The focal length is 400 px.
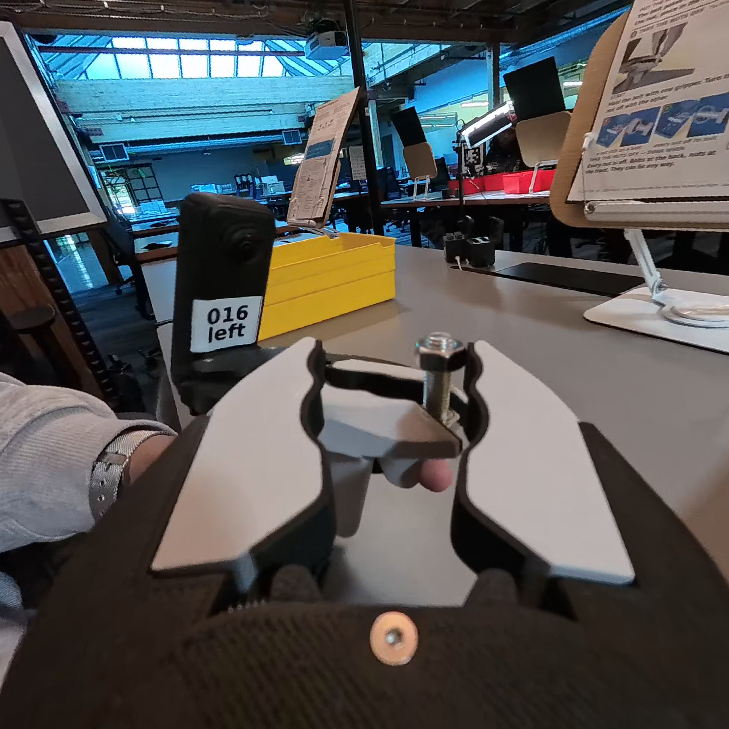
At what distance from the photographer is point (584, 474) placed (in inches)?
3.00

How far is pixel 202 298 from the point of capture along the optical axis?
0.208 m

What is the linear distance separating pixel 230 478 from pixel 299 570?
2.5cm

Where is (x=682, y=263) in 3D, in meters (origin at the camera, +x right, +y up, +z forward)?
(1.551, 0.497, 1.801)

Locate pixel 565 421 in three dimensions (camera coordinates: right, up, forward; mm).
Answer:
(48, -13, 90)

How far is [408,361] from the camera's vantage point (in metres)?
0.467

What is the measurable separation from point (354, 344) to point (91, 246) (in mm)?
6038

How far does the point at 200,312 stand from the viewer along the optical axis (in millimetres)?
211

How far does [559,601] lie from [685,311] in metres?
0.524

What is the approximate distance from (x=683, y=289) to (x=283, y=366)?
2.148 feet

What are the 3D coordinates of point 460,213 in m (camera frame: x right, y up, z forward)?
(0.632, 0.983, 2.526)

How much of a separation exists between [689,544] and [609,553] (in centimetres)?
1.5

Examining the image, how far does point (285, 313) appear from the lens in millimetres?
607

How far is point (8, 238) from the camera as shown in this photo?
70.4 centimetres

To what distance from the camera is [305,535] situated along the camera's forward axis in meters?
0.072

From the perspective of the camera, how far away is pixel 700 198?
13.42 inches

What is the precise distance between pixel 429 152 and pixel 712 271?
1833 mm

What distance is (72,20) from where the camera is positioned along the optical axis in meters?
4.694
